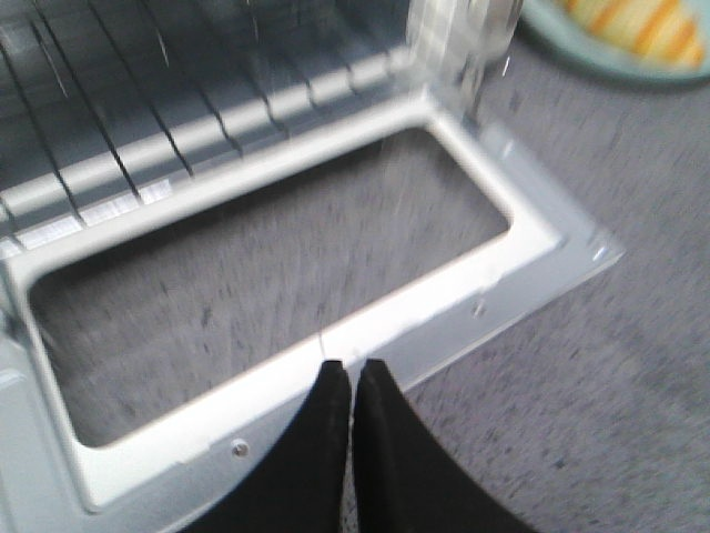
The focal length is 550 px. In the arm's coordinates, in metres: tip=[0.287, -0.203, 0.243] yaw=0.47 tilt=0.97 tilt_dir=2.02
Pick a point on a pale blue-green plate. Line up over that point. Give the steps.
Pale blue-green plate: pixel (578, 54)
Going straight down, the gripper lands at: (329, 512)
Error right in the image ≈ 0.172 m
Error up in the image ≈ 0.317 m
Image right, in the arm's axes = (cos(yaw), sin(yaw)) = (cos(0.47), sin(0.47)) = (0.892, 0.453)
Image up, in the arm's axes = (-sin(yaw), cos(yaw)) = (-0.453, 0.892)
Move = error right × image right + error up × image up = 0.172 × (0.892, 0.453) + 0.317 × (-0.453, 0.892) = (0.010, 0.361) m
Target = tip + move = (0.287, -0.203) + (0.010, 0.361) = (0.297, 0.158) m
Distance to move = √(0.010² + 0.361²) = 0.361 m
Lined up already (within 0.02 m)? 0.361 ≥ 0.02, so no
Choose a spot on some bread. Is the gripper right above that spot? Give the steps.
Bread: pixel (659, 30)
Going straight down, the gripper lands at: (329, 512)
Error right in the image ≈ 0.225 m
Error up in the image ≈ 0.322 m
Image right, in the arm's axes = (cos(yaw), sin(yaw)) = (cos(0.47), sin(0.47)) = (0.892, 0.453)
Image up, in the arm's axes = (-sin(yaw), cos(yaw)) = (-0.453, 0.892)
Move = error right × image right + error up × image up = 0.225 × (0.892, 0.453) + 0.322 × (-0.453, 0.892) = (0.055, 0.389) m
Target = tip + move = (0.287, -0.203) + (0.055, 0.389) = (0.342, 0.186) m
Distance to move = √(0.055² + 0.389²) = 0.393 m
Lined up (within 0.02 m)? 0.393 ≥ 0.02, so no
